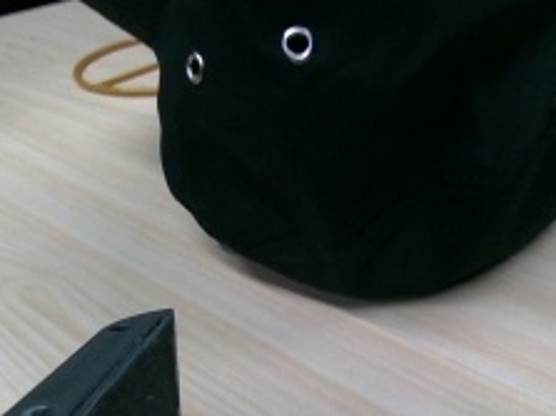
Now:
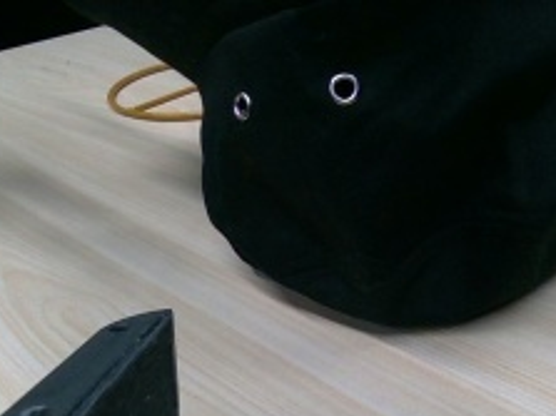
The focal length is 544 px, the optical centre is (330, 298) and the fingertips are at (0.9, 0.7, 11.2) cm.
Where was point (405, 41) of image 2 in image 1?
out of view
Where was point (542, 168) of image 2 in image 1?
[509, 131]
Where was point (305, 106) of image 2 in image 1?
[259, 65]
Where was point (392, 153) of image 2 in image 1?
[351, 115]
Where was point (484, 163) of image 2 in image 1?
[449, 126]
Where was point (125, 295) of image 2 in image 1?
[88, 273]
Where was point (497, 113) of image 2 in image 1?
[461, 73]
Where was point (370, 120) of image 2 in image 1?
[326, 79]
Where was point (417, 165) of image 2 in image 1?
[378, 128]
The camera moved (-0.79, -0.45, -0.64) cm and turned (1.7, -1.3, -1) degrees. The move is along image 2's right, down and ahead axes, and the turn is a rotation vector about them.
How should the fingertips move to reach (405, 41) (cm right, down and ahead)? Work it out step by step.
Same point in image 1: out of view, so can't triangulate
Estimated depth ≈ 15.6 cm
Right of the camera = (x − centre x) × depth / focal length = (405 − 330) × 15.6 / 544 = 2.2 cm
Down from the camera = (y − centre y) × depth / focal length = (41 − 298) × 15.6 / 544 = -7.4 cm
Offset = (right, down, depth) − fingertips = (2.2, -7.4, 15.6) − (0.9, 0.7, 11.2) = (1.3, -8.1, 4.4) cm
Between the fingers? no
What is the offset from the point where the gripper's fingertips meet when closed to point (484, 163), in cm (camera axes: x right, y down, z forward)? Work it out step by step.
Same point in image 1: (449, 126)
Lens distortion: small
Without the rotation = (449, 126) rotated by (-1.7, 1.3, 1) degrees = (464, 145)
Disparity in x = 464 − 484 = -20 px
Pixels from centre = 464 − 330 = 134 px
Depth = (focal length × move right − pixels from centre × move ahead) / disparity = (544 × (-0.79) − 134 × (-0.64)) / (-20) = (-429.76 − (-85.76)) / (-20) = -344 / (-20) = 17.2 cm
Right of the camera = (x − centre x) × depth / focal length = (484 − 330) × 17.2 / 544 = 4.9 cm
Down from the camera = (y − centre y) × depth / focal length = (163 − 298) × 17.2 / 544 = -4.3 cm
Offset = (right, down, depth) − fingertips = (4.9, -4.3, 17.2) − (0.9, 0.7, 11.2) = (4.0, -5.0, 6.0) cm
Between the fingers? no
